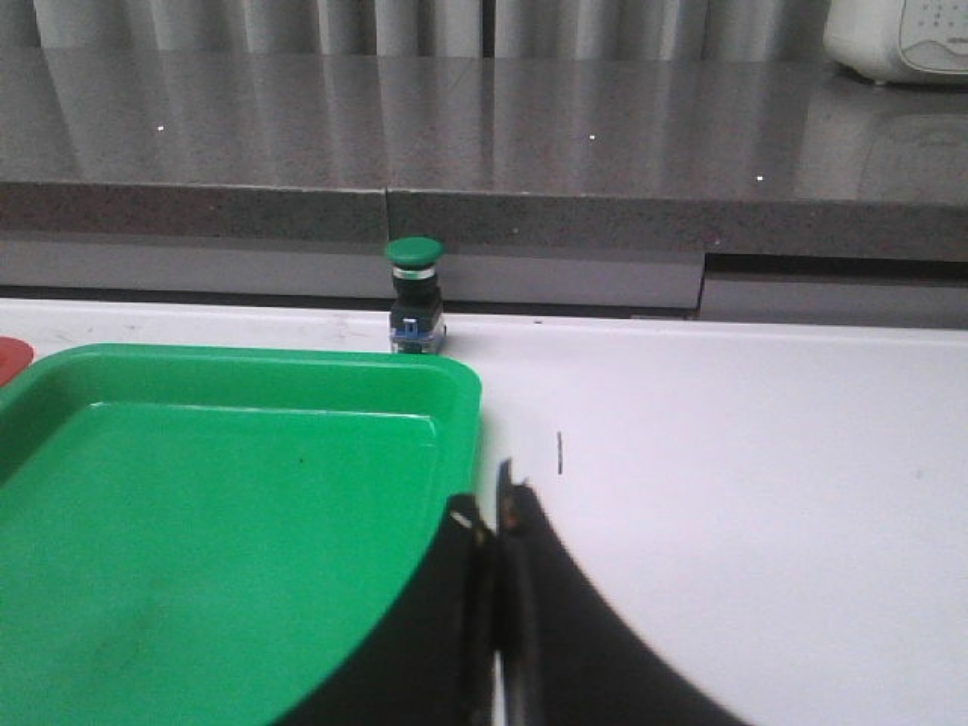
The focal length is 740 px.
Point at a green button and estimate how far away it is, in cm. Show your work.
Location: (413, 292)
Opposite edges: (395, 295), (440, 294)
Span in the image = √((440 - 395)² + (295 - 294)²) = 45 px
Physical span ≈ 3.0 cm
Depth = focal length · physical span / span in the image = 740 · 3.0 / 45 = 49.3 cm
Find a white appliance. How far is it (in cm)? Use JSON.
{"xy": [899, 40], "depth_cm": 82.1}
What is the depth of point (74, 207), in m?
0.54
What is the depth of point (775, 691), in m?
0.28
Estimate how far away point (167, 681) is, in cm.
28.2
